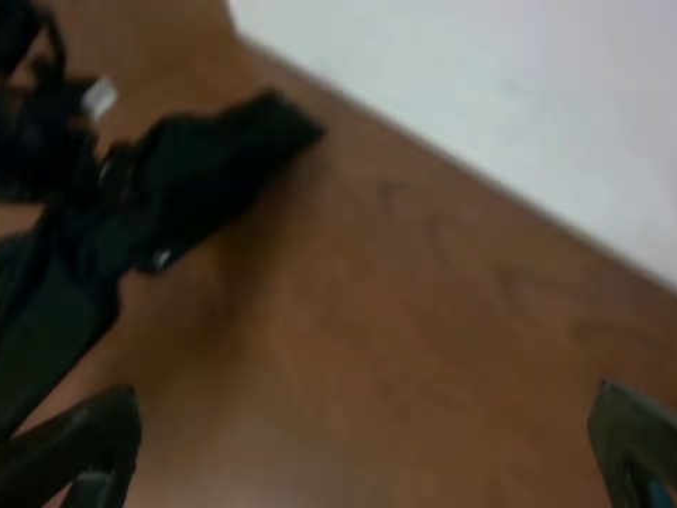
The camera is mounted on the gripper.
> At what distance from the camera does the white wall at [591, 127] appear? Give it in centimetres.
Roughly 42.0 centimeters from the viewpoint.
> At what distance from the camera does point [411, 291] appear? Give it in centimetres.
Roughly 51.6 centimeters from the viewpoint.
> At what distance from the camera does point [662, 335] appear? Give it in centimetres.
Roughly 43.5 centimeters from the viewpoint.
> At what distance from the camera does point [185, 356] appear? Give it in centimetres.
Roughly 52.0 centimeters from the viewpoint.
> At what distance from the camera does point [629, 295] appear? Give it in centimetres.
Roughly 46.5 centimeters from the viewpoint.
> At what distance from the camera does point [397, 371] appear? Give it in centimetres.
Roughly 46.5 centimeters from the viewpoint.
